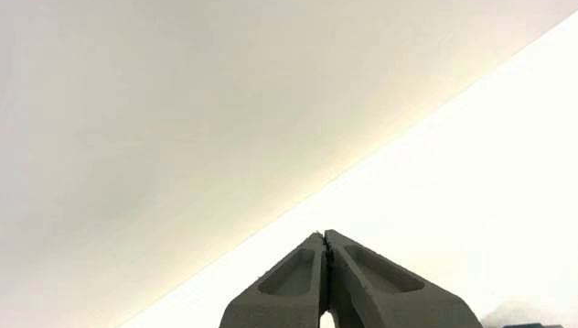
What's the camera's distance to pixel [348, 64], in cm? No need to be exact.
32 cm
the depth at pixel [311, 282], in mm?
95 mm
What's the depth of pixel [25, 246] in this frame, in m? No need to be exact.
0.27 m
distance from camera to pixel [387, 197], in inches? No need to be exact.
18 in
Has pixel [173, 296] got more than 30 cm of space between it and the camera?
yes
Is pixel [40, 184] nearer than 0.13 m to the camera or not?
no
